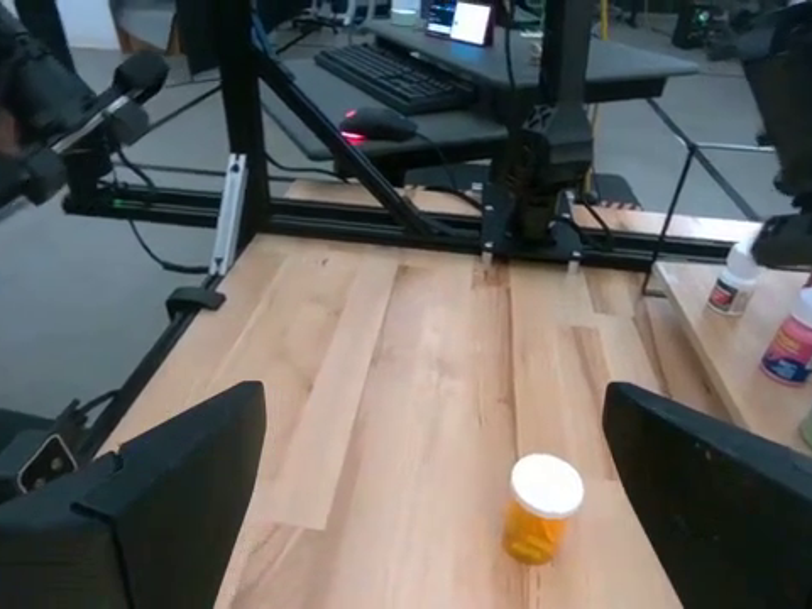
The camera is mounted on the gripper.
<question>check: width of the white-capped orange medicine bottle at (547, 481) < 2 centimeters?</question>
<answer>No</answer>
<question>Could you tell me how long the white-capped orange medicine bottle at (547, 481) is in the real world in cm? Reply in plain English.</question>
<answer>Based on the photo, the length of the white-capped orange medicine bottle at (547, 481) is estimated at 7.5 centimeters.</answer>
